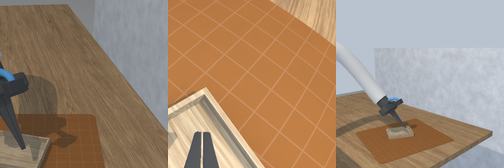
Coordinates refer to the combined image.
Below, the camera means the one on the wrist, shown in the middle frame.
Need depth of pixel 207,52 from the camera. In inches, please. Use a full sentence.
Measured from the camera, pixel 207,52 is 7.3 inches away.
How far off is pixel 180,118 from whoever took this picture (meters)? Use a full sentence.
The z-distance from the camera to pixel 180,118 is 0.148 meters.
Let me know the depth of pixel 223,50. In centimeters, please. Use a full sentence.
The depth of pixel 223,50 is 19.0 centimeters.
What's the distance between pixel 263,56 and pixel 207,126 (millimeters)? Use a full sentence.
distance from pixel 263,56 to pixel 207,126 is roughly 89 millimeters
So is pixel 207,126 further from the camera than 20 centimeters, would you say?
No.
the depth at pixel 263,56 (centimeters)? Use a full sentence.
In camera coordinates, pixel 263,56 has a depth of 19.9 centimeters.
